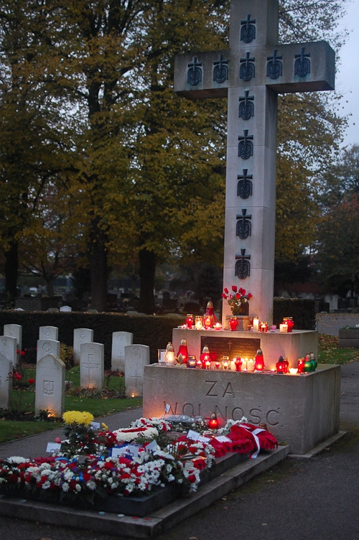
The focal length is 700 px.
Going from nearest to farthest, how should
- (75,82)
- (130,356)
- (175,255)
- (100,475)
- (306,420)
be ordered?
1. (100,475)
2. (306,420)
3. (130,356)
4. (75,82)
5. (175,255)

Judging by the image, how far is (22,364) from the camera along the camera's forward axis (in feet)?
61.8

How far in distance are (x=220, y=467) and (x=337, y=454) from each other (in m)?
2.30

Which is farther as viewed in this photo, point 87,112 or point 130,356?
point 87,112

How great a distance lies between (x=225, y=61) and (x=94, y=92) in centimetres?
1692

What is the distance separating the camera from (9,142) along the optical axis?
25.6 m

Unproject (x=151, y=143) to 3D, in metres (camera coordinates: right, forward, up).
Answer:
(-0.98, 24.12, 4.39)

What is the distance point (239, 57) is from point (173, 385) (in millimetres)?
4843

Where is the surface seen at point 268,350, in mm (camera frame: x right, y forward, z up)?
(1190, 9352, -1074)

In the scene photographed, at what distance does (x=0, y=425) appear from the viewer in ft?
35.0

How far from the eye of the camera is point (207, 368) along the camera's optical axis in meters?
9.27

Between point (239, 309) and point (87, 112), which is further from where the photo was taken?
point (87, 112)

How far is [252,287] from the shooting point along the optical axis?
32.3 ft

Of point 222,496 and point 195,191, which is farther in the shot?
point 195,191

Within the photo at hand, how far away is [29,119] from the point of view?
25125mm

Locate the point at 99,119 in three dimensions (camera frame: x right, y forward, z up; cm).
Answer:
(-291, 2534, 547)

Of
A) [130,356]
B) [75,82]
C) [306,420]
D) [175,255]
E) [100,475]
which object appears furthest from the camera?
[175,255]

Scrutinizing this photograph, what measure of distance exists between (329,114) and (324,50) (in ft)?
56.9

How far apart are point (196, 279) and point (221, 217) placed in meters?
30.7

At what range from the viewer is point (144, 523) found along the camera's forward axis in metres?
5.71

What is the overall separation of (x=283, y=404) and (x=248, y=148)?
3.66 meters

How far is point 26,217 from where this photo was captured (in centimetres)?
2659

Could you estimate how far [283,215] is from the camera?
25703 millimetres
